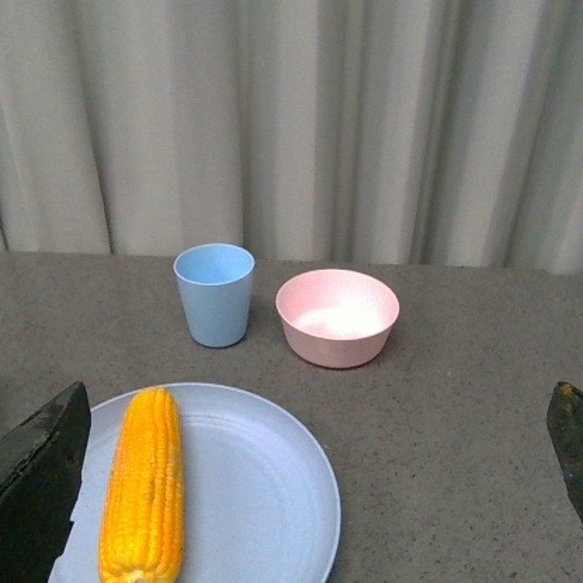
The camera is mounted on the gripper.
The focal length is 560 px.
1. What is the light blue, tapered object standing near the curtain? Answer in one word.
Cup
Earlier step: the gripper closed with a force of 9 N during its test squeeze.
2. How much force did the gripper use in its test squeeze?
9 N
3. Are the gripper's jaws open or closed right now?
Wide open
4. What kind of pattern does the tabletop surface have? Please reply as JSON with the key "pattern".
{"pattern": "speckled"}
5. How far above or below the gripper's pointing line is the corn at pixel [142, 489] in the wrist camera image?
Approximately 234 millimetres down.
